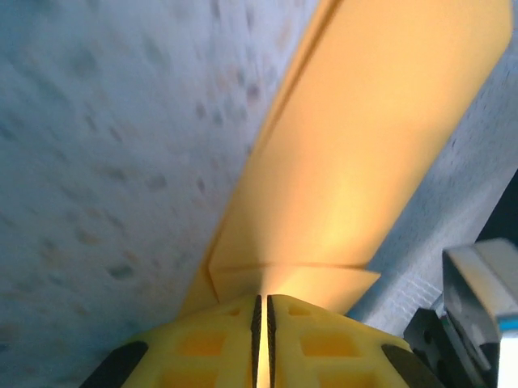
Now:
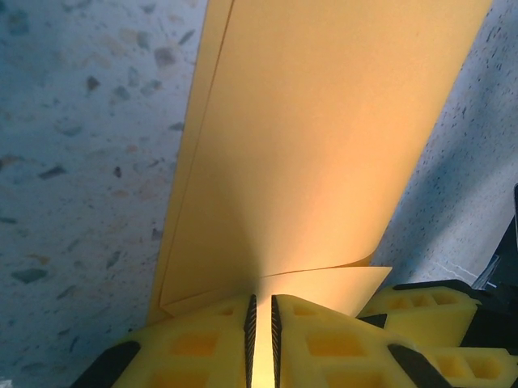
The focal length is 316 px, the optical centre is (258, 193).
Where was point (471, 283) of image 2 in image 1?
[435, 298]
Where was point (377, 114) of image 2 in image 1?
[391, 142]
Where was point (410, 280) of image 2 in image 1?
[390, 291]
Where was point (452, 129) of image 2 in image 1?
[443, 158]
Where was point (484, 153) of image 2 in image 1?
[463, 180]
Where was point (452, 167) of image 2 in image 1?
[438, 191]
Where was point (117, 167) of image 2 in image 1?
[196, 178]
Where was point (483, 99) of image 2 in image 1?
[470, 132]
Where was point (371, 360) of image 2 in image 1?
on the gripper
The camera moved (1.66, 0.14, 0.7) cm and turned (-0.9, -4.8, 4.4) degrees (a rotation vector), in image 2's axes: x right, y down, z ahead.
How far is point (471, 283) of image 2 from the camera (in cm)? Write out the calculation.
Same point in image 1: (435, 298)
Lens distortion: small
Without the rotation = (435, 298) rotated by (0.9, 4.8, -4.4) degrees = (478, 282)
Disparity in x = 478 - 471 = 7 px, too small to triangulate
Depth ≈ 46.0 cm
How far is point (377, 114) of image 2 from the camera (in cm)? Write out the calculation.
Same point in image 1: (391, 142)
Lens distortion: small
Without the rotation = (391, 142) rotated by (0.9, 4.8, -4.4) degrees = (419, 123)
Disparity in x = 419 - 377 = 42 px
Pixels from centre = 419 - 258 = 161 px
Depth = (focal length · move right - pixels from centre · move ahead) / disparity = (316 · 1.66 - 161 · 0.7) / 42 = (524.56 - 112.7) / 42 = 411.86 / 42 = 9.8 cm
